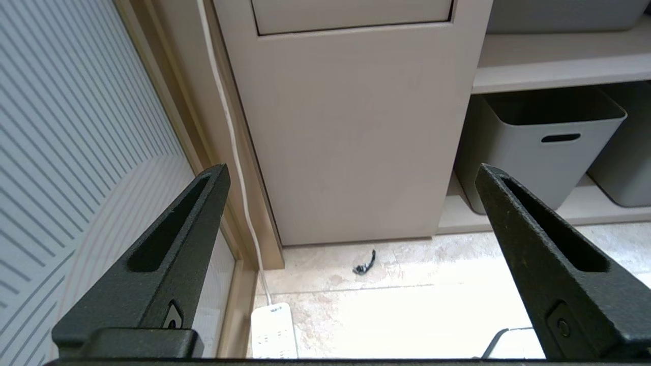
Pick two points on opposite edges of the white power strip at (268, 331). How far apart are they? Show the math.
Actual size ≈ 8.6 cm
Endpoints: (251, 332), (293, 330)
Apparent size = √((293 − 251)² + (332 − 330)²) = 42 px
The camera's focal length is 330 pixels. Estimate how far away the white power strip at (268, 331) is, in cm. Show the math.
Depth = focal length × actual size ÷ apparent size = 330 × 8.6 ÷ 42 = 67.6 cm
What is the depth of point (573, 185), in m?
0.758
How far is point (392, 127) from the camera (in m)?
0.595
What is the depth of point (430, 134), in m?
0.609
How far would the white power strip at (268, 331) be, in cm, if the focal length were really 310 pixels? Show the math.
Depth = focal length × actual size ÷ apparent size = 310 × 8.6 ÷ 42 = 63.5 cm
